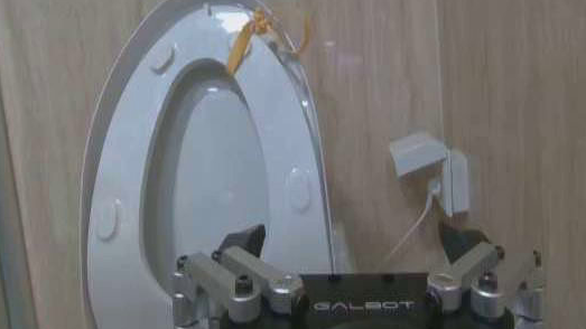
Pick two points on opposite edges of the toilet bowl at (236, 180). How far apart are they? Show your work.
True span ≈ 38.2 cm
Endpoints: (81, 195), (322, 173)
Span in the image = sqrt((322 - 81)^2 + (195 - 173)^2) = 242 px
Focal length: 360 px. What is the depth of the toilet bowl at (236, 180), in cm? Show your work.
Distance = focal length * true span / span in the image = 360 * 38.2 / 242 = 56.8 cm
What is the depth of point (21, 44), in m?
0.857
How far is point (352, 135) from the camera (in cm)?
88.8
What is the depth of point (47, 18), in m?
0.855
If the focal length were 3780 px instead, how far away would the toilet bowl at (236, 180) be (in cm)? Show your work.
Distance = focal length * true span / span in the image = 3780 * 38.2 / 242 = 596.7 cm
